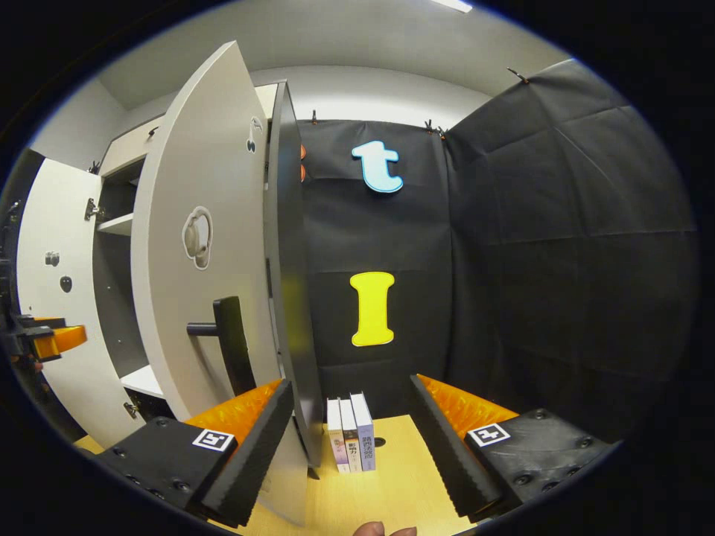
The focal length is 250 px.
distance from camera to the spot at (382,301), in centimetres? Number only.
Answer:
92.4
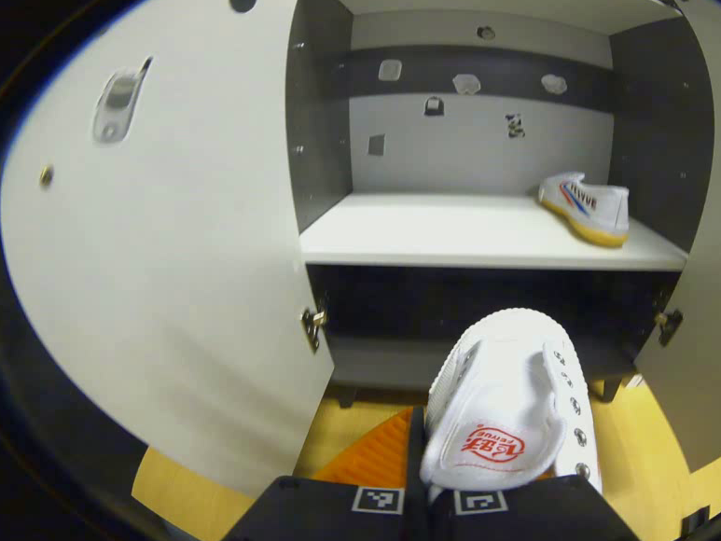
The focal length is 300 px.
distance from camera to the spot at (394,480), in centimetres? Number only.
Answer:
7.3
